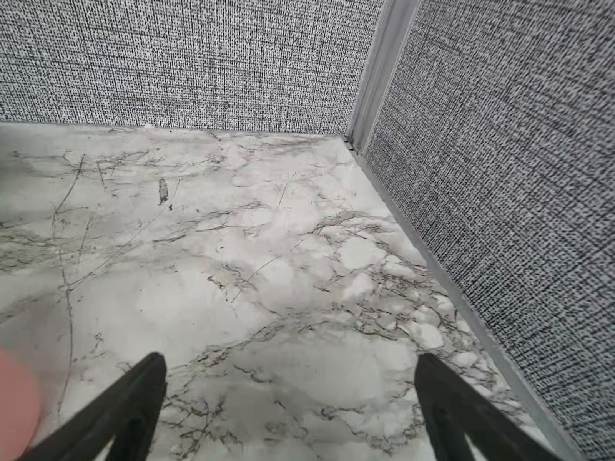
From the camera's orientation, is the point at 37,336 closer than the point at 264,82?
Yes

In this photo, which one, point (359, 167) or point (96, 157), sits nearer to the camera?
point (96, 157)

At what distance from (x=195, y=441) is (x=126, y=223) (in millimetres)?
203

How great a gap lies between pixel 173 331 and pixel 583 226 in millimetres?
351

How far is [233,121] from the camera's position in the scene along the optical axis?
442 millimetres

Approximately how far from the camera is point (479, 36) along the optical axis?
12.55 inches

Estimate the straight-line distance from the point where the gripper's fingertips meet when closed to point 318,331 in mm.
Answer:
132

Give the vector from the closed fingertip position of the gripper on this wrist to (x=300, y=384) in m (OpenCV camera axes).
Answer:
(-0.001, 0.058, 0.097)

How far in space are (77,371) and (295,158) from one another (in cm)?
33.9

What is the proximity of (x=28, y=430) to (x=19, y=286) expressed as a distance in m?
0.11

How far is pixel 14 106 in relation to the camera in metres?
0.34

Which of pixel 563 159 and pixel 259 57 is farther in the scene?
pixel 259 57

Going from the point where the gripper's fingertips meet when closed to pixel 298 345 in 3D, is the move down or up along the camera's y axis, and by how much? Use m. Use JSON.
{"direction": "down", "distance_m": 0.039}

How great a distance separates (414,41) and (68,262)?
51.4 centimetres

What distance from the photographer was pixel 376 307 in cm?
25.3

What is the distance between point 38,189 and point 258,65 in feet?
1.06

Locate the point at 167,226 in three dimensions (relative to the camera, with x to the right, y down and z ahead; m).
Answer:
(-0.151, -0.005, 0.268)

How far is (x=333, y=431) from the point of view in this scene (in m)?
0.18

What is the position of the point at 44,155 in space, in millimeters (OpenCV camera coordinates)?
(-329, -88, 300)

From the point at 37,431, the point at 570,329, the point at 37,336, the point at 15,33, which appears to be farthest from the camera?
the point at 15,33

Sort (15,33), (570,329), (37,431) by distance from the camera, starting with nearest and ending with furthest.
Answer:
(37,431)
(570,329)
(15,33)

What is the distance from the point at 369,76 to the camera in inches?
18.08

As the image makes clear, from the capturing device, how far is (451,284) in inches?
13.65

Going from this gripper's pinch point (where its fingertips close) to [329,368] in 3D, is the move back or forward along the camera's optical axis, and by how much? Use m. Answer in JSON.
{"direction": "forward", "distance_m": 0.109}

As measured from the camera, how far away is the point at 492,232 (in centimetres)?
30.7

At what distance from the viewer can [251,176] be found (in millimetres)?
357

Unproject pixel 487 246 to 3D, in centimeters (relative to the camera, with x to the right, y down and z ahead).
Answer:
(20.9, 1.7, 31.4)
